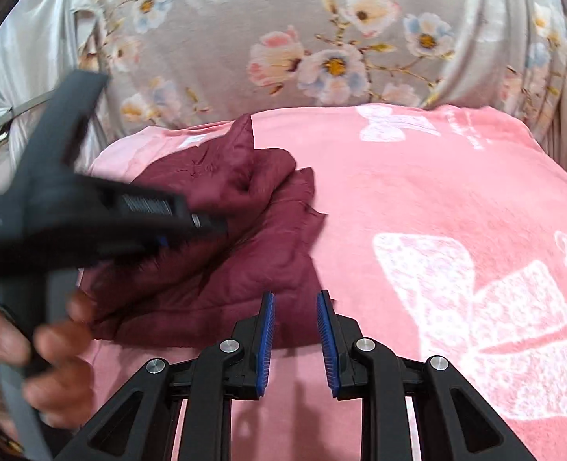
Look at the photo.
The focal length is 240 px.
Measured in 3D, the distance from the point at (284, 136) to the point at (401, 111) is 38 cm.
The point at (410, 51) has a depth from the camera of 51 cm.
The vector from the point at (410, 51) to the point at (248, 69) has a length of 50 cm.
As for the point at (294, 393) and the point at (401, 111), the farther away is the point at (401, 111).
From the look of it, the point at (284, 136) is 60 cm from the camera.
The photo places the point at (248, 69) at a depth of 63 cm.
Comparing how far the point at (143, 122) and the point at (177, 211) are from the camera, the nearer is the point at (177, 211).
